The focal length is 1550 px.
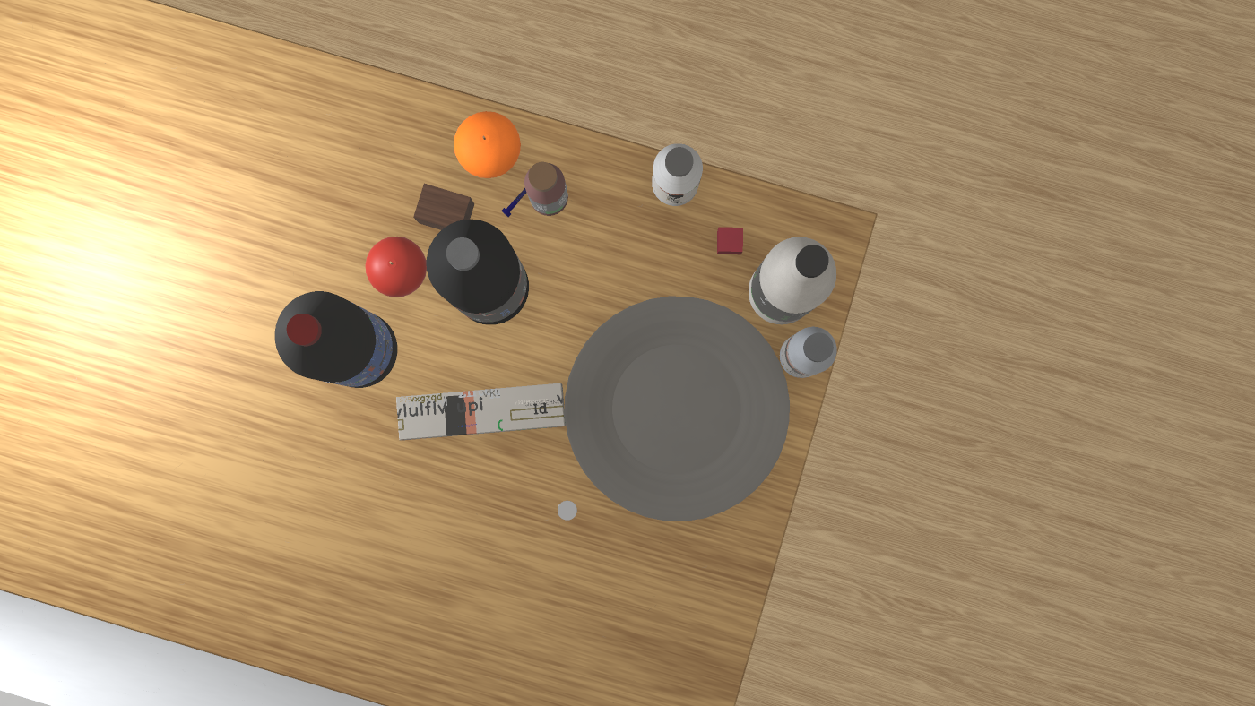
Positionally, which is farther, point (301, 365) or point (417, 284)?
point (417, 284)

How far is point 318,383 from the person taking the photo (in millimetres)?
1767

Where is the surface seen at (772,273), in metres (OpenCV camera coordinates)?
(0.147, -0.080, 1.569)

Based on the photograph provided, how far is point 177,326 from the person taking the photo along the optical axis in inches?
69.71

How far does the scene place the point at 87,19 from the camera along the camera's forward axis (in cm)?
179.2

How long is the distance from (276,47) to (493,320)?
41.5 cm

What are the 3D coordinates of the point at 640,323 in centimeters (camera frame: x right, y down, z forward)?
(1.5, -3.3, 175.7)

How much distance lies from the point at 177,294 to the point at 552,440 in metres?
0.46

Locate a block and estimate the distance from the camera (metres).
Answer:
(442, 207), 1.729 metres

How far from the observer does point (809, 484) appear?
2.63 m

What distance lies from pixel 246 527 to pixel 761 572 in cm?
58.7

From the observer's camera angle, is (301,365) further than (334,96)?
No

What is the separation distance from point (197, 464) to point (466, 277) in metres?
0.47

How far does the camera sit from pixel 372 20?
105.24 inches

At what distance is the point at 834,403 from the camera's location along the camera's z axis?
2634 mm

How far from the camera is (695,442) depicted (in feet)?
5.77

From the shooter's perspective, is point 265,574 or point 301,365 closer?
point 301,365

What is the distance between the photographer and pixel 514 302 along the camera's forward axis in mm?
1669
